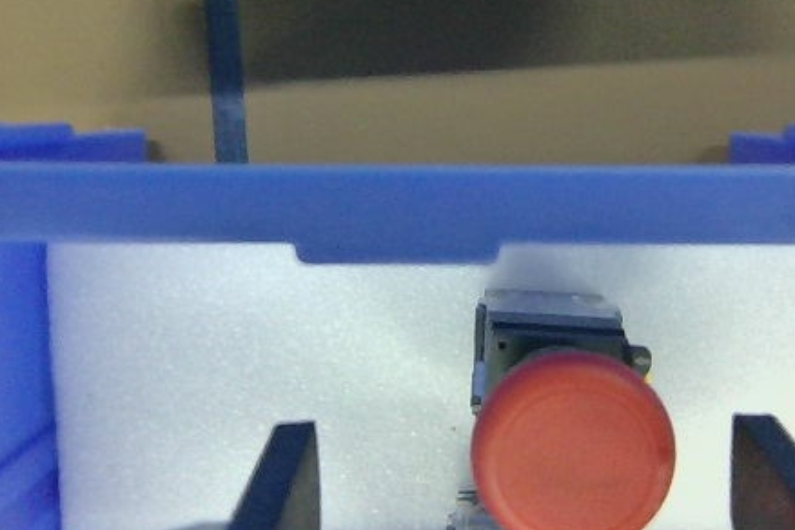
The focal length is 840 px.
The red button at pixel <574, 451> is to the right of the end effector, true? Yes
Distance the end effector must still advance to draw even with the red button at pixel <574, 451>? About 1.5 cm
